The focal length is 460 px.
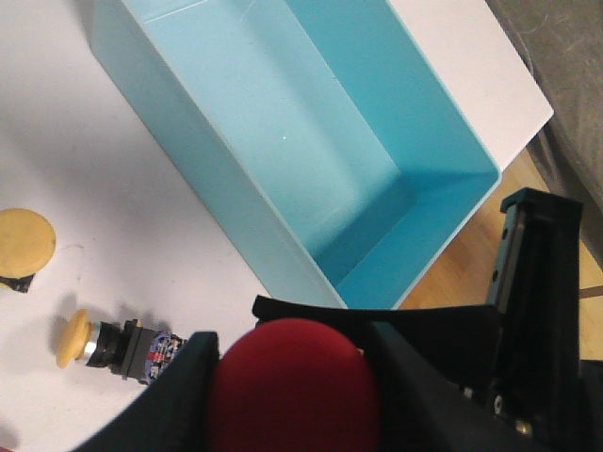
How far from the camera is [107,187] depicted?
363 mm

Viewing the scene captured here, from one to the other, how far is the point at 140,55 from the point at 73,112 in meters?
0.084

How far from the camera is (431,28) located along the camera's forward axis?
2.027ft

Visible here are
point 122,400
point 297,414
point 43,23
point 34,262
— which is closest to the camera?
point 297,414

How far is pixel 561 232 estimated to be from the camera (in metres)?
0.170

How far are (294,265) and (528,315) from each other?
0.670 feet

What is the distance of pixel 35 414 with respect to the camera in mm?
307

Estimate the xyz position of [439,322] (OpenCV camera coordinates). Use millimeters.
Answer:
(47, 40, 158)

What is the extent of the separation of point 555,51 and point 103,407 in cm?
82.3

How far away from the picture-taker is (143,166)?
38.1cm

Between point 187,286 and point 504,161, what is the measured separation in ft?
1.522

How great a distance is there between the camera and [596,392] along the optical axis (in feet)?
0.433

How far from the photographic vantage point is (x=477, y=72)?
64.7 centimetres

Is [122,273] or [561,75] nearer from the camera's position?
[122,273]

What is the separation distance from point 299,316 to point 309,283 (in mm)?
162

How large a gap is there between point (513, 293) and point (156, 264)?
0.919ft

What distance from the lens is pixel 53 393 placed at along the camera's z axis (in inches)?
12.37

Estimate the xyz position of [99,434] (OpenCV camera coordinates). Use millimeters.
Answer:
(-28, 31, 64)

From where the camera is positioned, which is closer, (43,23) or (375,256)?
(43,23)

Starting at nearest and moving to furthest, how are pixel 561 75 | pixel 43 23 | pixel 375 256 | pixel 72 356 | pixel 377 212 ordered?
pixel 72 356 < pixel 43 23 < pixel 375 256 < pixel 377 212 < pixel 561 75

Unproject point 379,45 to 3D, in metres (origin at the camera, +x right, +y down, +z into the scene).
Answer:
(0.077, -0.158, 0.459)

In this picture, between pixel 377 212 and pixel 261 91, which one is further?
pixel 377 212

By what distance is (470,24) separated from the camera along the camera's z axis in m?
0.665
